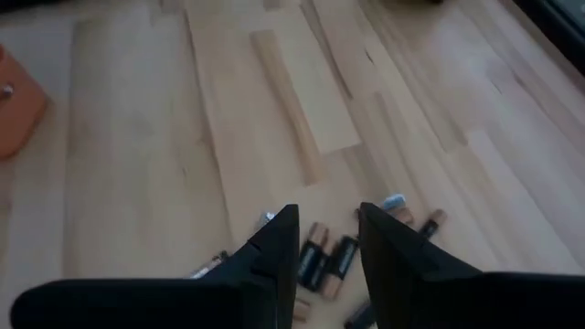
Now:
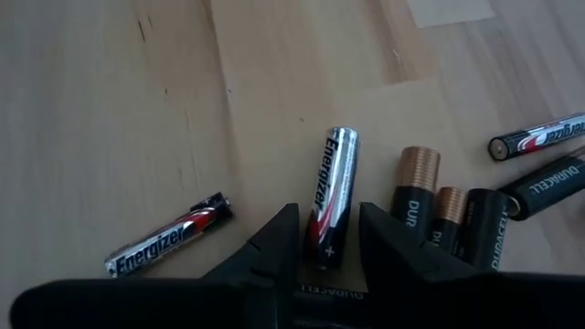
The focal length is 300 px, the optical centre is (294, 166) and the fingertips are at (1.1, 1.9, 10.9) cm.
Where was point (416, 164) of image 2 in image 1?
[314, 230]
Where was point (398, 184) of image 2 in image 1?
[308, 239]
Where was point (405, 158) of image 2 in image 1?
[313, 227]
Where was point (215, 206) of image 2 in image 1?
[223, 257]
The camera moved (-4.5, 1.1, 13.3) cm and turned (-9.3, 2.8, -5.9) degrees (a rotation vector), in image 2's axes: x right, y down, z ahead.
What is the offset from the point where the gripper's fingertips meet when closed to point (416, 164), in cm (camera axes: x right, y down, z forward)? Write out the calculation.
Same point in image 1: (314, 230)
Lens distortion: small
Corrected for the turn = (314, 230) rotated by (9.3, -2.8, 5.9) degrees = (295, 181)
Shift in x = 295 - 416 = -121 px
Pixels from centre = 295 - 294 = 1 px
Depth = (focal length * move right - pixels from centre * move ahead) / shift = (300 * (-4.5) - 1 * 13.3) / (-121) = (-1350 - 13.3) / (-121) = -1363.3 / (-121) = 11.3 cm
Right of the camera = (x - centre x) * depth / focal length = (416 - 294) * 11.3 / 300 = 4.6 cm
Down from the camera = (y - centre y) * depth / focal length = (164 - 166) * 11.3 / 300 = -0.1 cm
From the fingertips = (right, down, depth) - fingertips = (4.6, -0.1, 11.3) - (1.1, 1.9, 10.9) = (3.5, -2.0, 0.4) cm
Between the fingers? maybe
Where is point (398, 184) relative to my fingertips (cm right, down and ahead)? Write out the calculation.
Same point in image 1: (308, 239)
Lens distortion: small
Corrected for the turn = (308, 239) rotated by (9.3, -2.8, 5.9) degrees = (288, 189)
Shift in x = 288 - 398 = -110 px
Pixels from centre = 288 - 294 = -6 px
Depth = (focal length * move right - pixels from centre * move ahead) / shift = (300 * (-4.5) - (-6) * 13.3) / (-110) = (-1350 - (-79.8)) / (-110) = -1270.2 / (-110) = 11.5 cm
Right of the camera = (x - centre x) * depth / focal length = (398 - 294) * 11.5 / 300 = 4.0 cm
Down from the camera = (y - centre y) * depth / focal length = (184 - 166) * 11.5 / 300 = 0.7 cm
From the fingertips = (right, down, depth) - fingertips = (4.0, 0.7, 11.5) - (1.1, 1.9, 10.9) = (2.9, -1.2, 0.6) cm
Between the fingers? maybe
